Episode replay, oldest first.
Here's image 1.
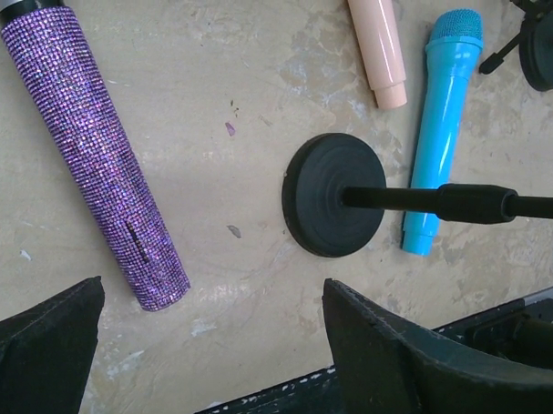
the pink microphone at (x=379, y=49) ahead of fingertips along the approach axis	25.1cm
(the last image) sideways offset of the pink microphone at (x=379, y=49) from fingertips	13.3cm right
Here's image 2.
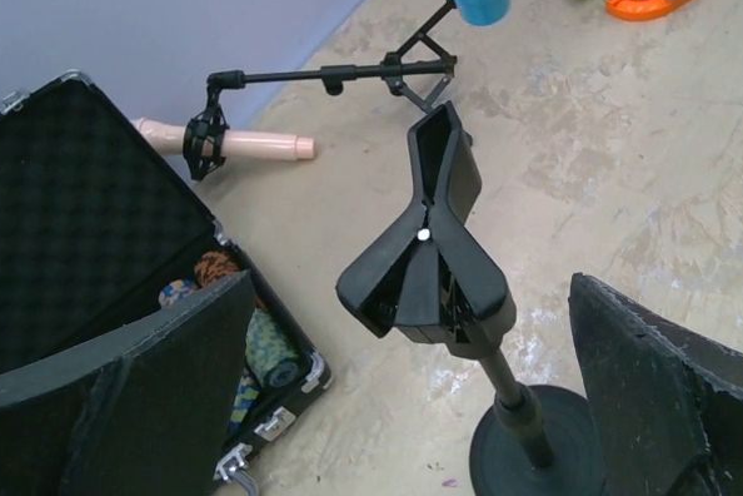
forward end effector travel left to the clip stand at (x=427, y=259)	1.2cm
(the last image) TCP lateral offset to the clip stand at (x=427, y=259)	0.4cm right
